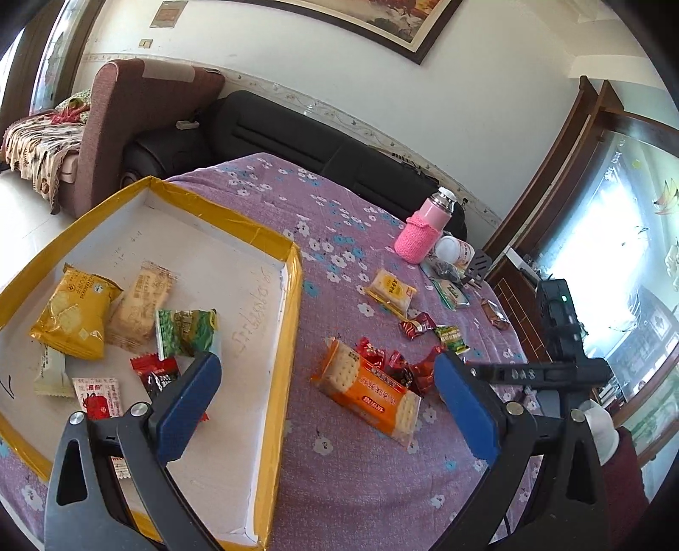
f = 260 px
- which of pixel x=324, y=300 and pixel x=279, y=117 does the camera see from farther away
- Pixel x=279, y=117
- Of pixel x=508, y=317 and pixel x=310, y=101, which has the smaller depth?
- Pixel x=508, y=317
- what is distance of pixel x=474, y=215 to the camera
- Approx. 1.73 m
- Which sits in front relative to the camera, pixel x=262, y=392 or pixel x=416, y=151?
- Pixel x=262, y=392
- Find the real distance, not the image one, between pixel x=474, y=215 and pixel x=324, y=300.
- Approx. 1.87 m
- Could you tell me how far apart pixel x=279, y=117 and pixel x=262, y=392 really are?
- Approx. 1.57 m
